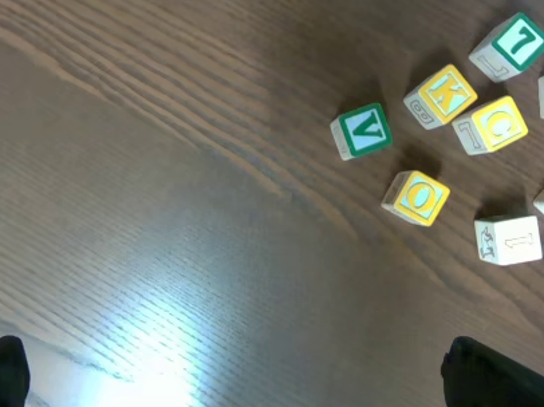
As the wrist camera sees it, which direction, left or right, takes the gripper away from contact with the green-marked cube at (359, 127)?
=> Left.
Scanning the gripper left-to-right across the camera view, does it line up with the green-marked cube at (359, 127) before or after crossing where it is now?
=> After.
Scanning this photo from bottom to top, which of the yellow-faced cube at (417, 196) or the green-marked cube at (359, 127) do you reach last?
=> The green-marked cube.
